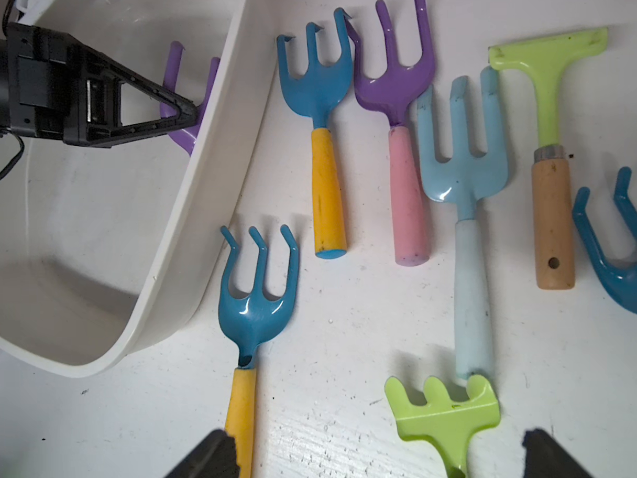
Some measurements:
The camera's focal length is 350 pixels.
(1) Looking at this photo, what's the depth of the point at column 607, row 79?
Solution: about 228 millimetres
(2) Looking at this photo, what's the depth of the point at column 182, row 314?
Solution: about 315 millimetres
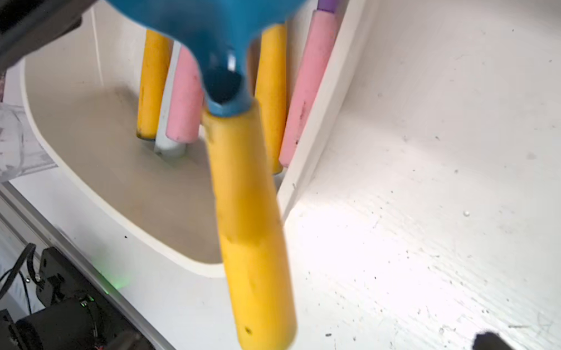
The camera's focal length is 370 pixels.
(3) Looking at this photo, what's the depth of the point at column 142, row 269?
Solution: about 395 millimetres
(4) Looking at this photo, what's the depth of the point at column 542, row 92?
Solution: about 196 millimetres
